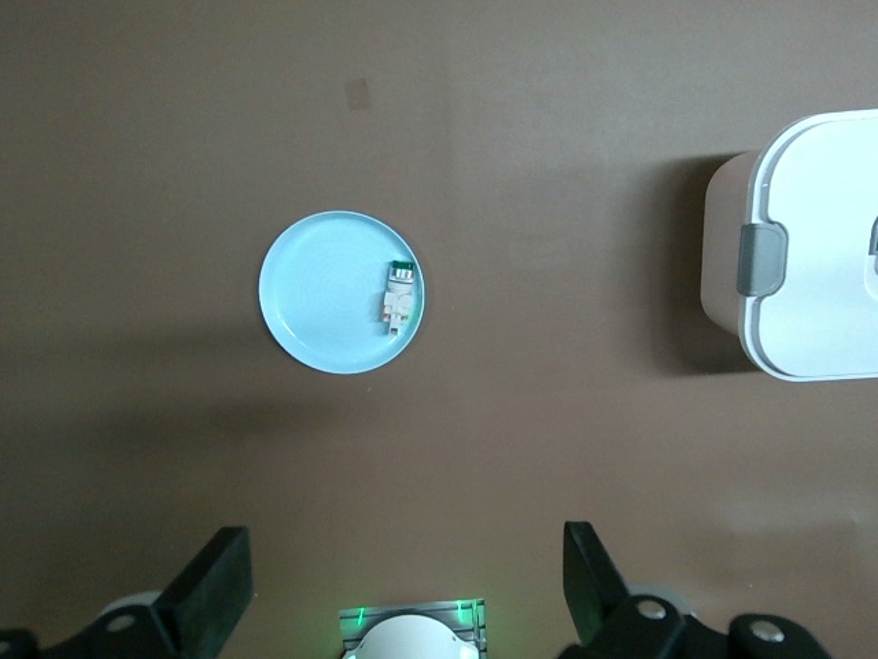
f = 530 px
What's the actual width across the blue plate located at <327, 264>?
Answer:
~18.5cm
